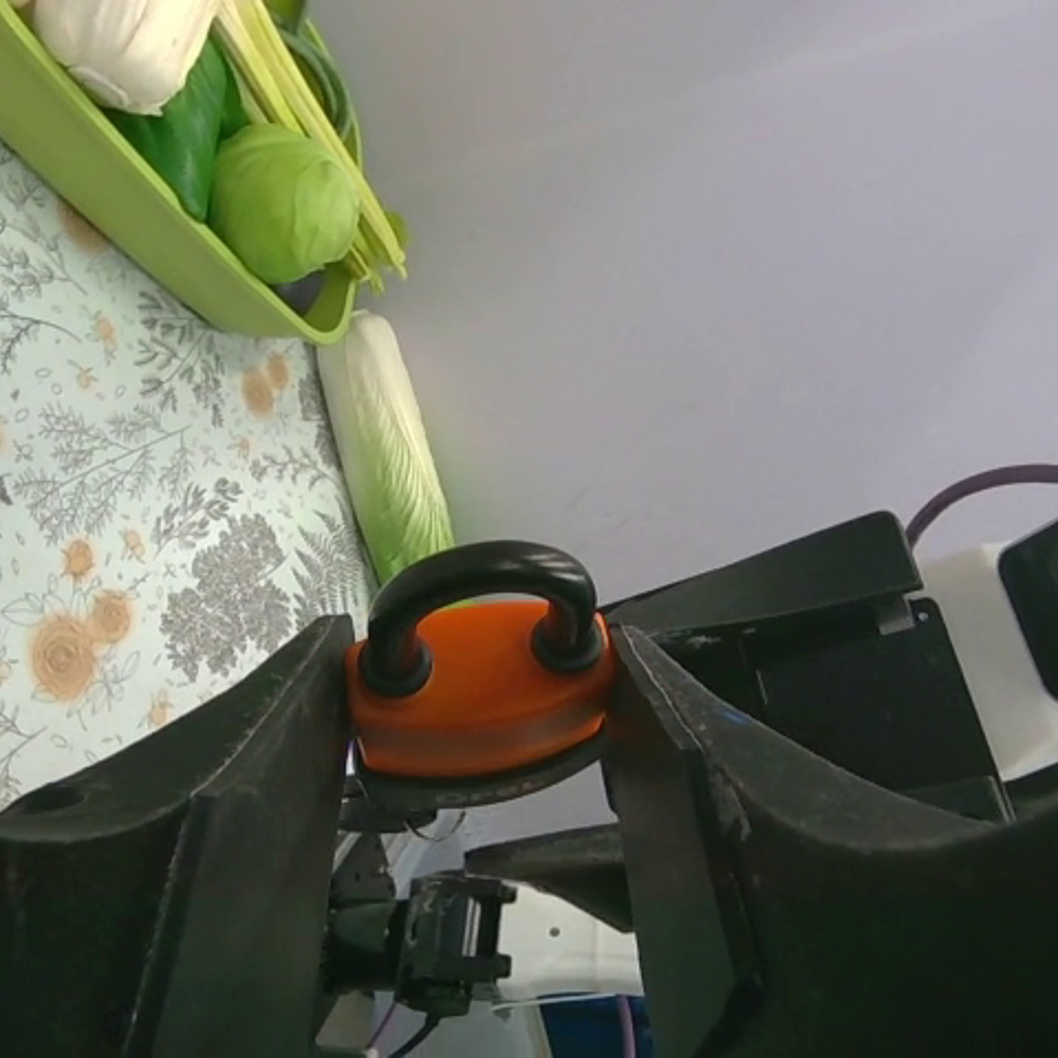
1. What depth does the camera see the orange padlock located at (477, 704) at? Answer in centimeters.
The depth is 12.8 cm.
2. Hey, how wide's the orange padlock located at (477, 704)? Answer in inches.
Just about 1.6 in.
